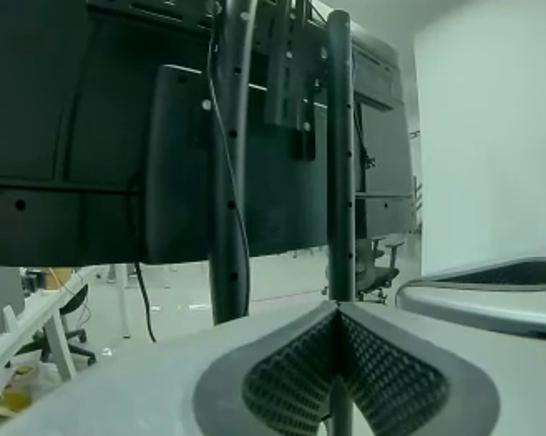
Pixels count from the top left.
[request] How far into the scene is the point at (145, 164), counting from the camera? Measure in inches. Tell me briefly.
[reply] Measured from the camera, the point at (145, 164) is 14.2 inches away.
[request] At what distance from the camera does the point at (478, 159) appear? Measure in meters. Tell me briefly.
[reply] Looking through the camera, the point at (478, 159) is about 1.052 meters away.
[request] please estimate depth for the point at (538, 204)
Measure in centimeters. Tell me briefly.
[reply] The point at (538, 204) lies at roughly 76.0 centimeters from the camera.
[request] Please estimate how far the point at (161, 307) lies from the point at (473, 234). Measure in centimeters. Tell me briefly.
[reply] distance from the point at (161, 307) to the point at (473, 234) is roughly 270.2 centimeters
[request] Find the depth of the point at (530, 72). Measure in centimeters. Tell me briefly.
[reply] The camera sees the point at (530, 72) at a depth of 68.6 centimeters.
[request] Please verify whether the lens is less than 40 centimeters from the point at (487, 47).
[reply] Nope
